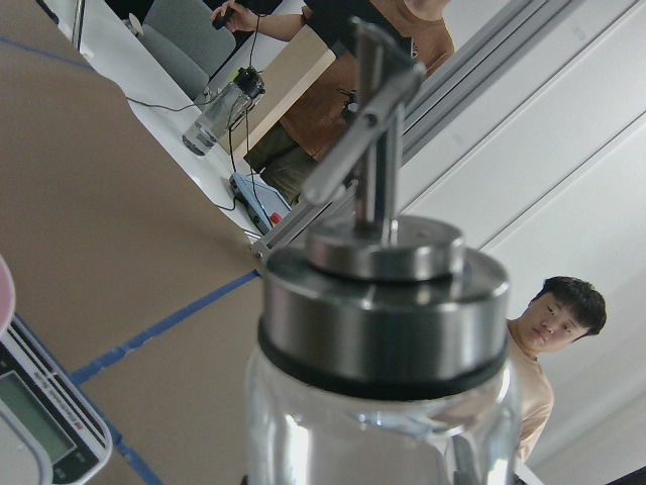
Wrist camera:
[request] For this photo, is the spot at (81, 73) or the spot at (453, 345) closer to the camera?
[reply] Going with the spot at (453, 345).
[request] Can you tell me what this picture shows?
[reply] A tilted close-up of a clear bottle with a metal pouring spout over a brown surface marked with blue tape, with a digital scale at the left and people in the background.
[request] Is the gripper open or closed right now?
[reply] Can't tell; no gripper is clearly visible.
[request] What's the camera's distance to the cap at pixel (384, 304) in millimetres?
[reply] 161 millimeters or so.
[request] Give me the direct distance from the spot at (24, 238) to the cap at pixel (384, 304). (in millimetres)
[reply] I get 320 millimeters.
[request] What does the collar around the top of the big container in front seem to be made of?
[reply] It looks like shiny, silver-coloured metal.
